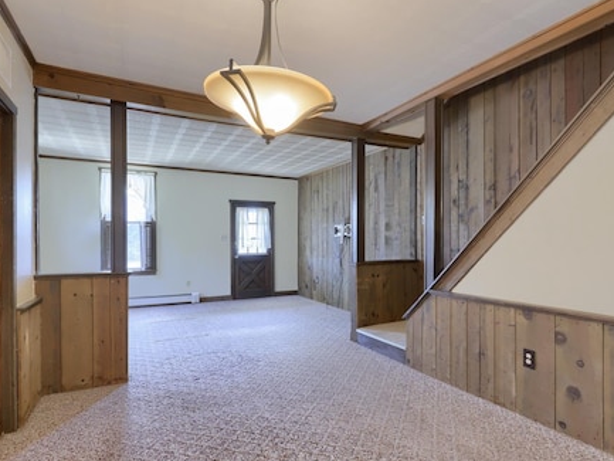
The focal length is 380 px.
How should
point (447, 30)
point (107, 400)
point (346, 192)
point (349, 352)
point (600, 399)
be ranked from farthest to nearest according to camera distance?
point (346, 192), point (349, 352), point (107, 400), point (447, 30), point (600, 399)

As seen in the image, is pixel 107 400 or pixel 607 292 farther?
pixel 107 400

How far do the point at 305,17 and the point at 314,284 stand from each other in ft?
18.9

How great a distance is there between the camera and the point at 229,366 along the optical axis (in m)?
3.62

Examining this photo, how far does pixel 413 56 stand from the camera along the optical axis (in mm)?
2829

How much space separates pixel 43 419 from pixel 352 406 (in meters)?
2.09

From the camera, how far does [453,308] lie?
9.81ft

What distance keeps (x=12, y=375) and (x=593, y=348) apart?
11.5 feet

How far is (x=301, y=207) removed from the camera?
812cm

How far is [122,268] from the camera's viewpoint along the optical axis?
133 inches

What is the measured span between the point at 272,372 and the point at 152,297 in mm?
4312

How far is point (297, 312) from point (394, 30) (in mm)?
4669

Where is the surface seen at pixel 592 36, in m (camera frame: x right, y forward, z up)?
(2.07, 2.65, 1.40)

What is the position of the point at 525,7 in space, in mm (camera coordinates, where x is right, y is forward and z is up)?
(1307, 2215, 1321)

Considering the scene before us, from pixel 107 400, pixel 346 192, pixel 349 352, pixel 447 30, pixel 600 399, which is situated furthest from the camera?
pixel 346 192

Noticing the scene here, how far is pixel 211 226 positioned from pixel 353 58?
5228 millimetres

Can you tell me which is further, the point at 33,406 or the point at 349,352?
the point at 349,352

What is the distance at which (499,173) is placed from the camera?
3325 millimetres

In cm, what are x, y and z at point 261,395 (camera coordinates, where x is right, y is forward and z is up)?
(-34, 292, -127)

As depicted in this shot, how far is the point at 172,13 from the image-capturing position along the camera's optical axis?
7.76 ft

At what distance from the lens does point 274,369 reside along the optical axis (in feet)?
11.5

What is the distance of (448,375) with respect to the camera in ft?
9.90

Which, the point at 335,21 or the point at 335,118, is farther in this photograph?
the point at 335,118
